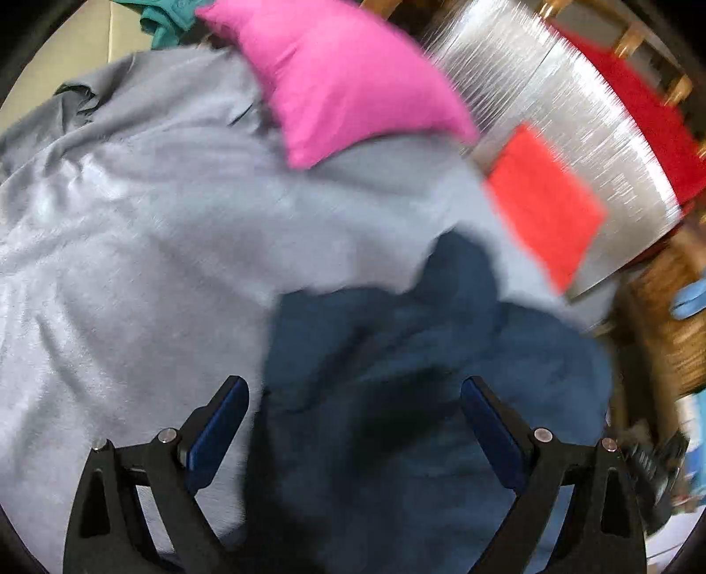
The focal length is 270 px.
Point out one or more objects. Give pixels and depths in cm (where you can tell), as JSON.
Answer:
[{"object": "large grey garment", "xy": [132, 247], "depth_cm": 13.3}, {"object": "wicker basket", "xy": [670, 309]}, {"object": "pink garment", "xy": [344, 74], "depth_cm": 18.3}, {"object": "dark blue garment", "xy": [419, 353]}]

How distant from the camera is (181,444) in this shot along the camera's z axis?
0.198ft

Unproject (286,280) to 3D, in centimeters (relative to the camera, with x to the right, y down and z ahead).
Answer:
(-4.5, -1.5, 18.4)

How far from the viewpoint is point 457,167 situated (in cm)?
37.1

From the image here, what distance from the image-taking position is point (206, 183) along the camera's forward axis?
0.617 ft

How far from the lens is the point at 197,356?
129 millimetres

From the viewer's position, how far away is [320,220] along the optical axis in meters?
0.232

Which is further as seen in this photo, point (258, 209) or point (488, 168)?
point (488, 168)

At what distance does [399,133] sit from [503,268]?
0.250 m

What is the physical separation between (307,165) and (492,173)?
47.5 centimetres

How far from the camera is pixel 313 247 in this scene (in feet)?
0.698

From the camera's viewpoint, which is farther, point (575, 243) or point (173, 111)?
point (575, 243)

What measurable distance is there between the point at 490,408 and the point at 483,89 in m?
0.811

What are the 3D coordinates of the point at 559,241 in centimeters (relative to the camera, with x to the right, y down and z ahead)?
(52.9, -15.6, 52.5)

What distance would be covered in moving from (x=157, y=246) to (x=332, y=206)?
0.533 feet

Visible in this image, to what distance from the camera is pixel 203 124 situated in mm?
229

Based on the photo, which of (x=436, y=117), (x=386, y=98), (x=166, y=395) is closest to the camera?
(x=166, y=395)

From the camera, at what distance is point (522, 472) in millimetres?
56
